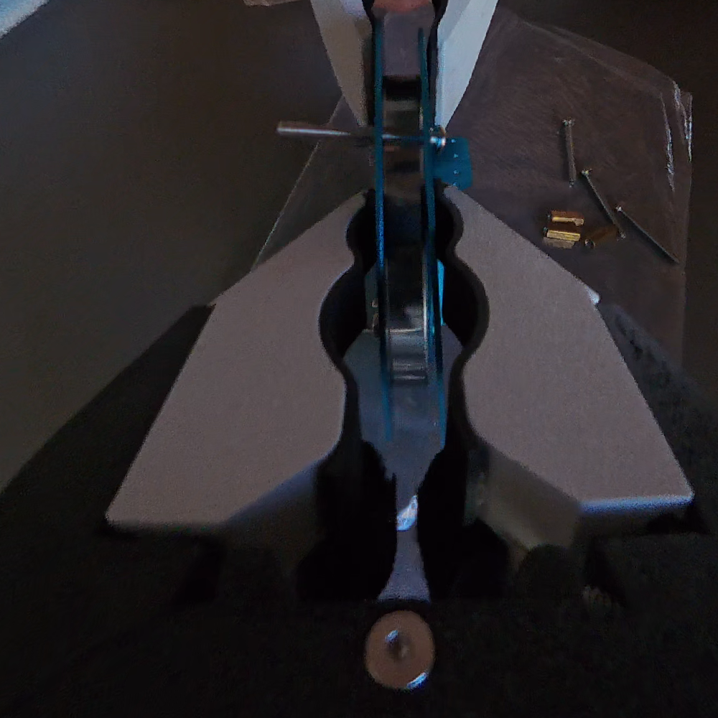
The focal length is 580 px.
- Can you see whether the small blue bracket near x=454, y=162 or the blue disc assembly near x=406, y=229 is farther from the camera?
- the small blue bracket
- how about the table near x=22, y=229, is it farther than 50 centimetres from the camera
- no
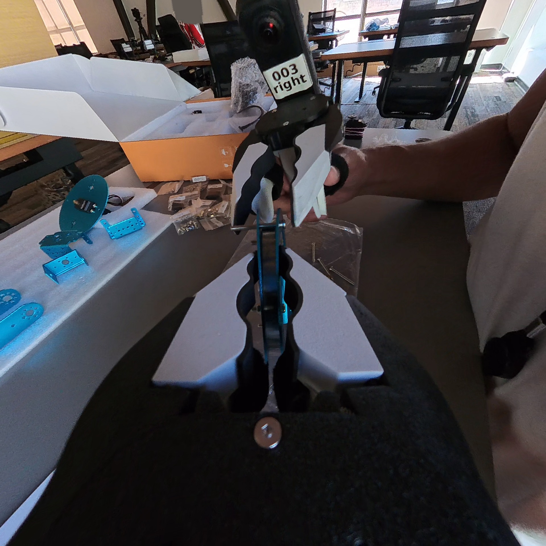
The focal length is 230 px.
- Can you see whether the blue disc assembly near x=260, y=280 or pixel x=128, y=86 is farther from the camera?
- pixel x=128, y=86
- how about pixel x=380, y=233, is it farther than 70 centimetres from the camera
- no
